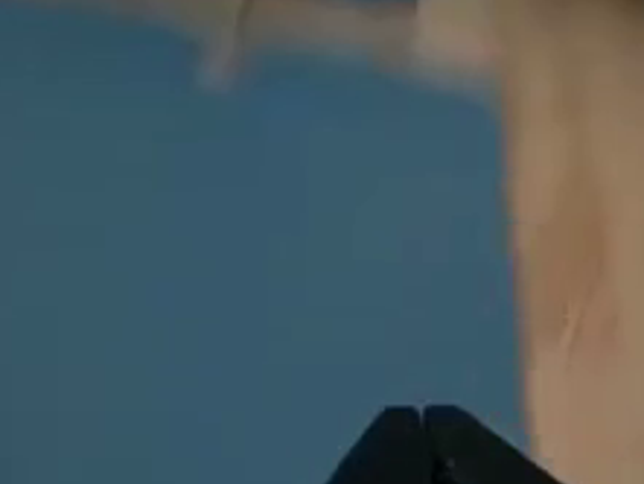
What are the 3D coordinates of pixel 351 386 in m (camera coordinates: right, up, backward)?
(0.011, -0.053, -0.345)

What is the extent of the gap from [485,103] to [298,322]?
182mm

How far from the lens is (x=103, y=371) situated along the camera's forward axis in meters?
0.327

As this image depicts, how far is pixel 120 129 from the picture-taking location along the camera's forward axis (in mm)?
413

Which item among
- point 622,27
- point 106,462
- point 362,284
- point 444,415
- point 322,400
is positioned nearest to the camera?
point 444,415

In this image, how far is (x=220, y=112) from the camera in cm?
43.5

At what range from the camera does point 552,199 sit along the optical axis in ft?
1.458

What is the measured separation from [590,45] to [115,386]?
35.5 centimetres

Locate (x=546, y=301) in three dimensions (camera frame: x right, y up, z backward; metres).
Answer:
(0.095, -0.026, -0.398)

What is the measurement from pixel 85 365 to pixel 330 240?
0.117m

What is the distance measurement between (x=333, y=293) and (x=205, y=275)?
51 millimetres

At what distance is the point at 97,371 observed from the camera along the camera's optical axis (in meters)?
0.327

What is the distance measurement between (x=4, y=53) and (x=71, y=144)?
6.5cm

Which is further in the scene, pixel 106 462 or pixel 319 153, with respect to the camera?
pixel 319 153

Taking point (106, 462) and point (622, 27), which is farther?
point (622, 27)

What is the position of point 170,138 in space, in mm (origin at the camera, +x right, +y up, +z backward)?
(-66, 45, -416)

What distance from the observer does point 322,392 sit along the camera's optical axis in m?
0.341

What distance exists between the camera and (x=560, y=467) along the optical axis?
0.342 meters

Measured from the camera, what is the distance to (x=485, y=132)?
46.6 cm

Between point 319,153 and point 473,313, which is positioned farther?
point 319,153

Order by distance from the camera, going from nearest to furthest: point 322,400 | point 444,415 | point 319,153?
1. point 444,415
2. point 322,400
3. point 319,153

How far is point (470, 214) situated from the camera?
1.392 feet

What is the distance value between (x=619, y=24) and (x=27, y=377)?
412 millimetres
